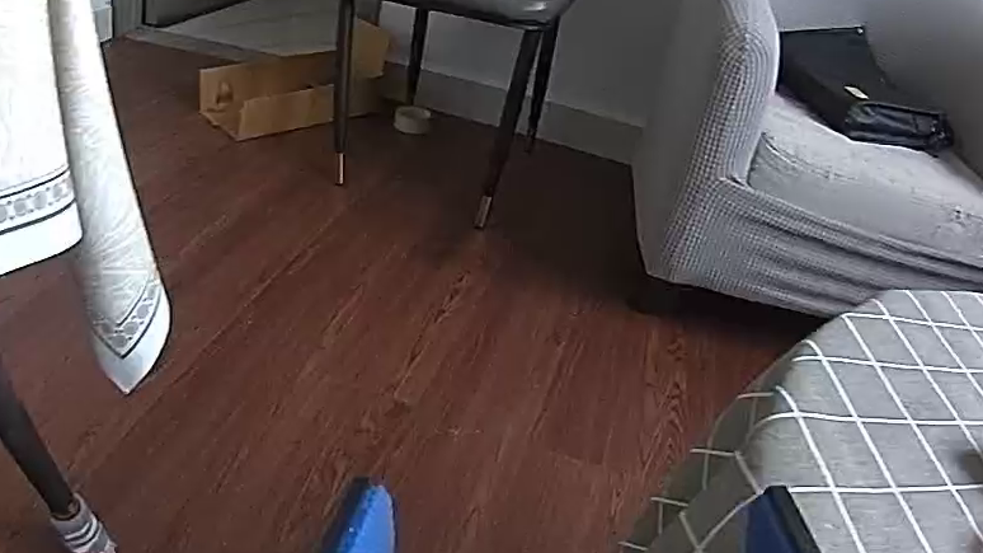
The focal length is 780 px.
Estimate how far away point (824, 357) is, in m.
0.357
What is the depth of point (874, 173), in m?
1.100
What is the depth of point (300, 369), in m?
1.018
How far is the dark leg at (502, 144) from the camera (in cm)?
141.4
